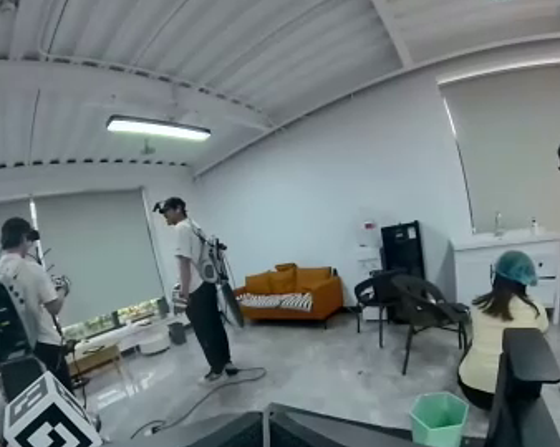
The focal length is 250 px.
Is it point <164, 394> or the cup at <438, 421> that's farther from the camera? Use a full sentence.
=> Between point <164, 394> and the cup at <438, 421>, the greater distance from the camera belongs to point <164, 394>.
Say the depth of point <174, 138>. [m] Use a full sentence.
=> Measured from the camera, point <174, 138> is 3.45 m away.
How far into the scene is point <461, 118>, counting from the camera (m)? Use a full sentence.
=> Point <461, 118> has a depth from the camera of 2.42 m.
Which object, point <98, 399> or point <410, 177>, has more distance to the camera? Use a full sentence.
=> Depth comparison of point <98, 399> and point <410, 177>: the farther is point <410, 177>.
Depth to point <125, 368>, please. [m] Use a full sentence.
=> The camera depth at point <125, 368> is 2.39 m.
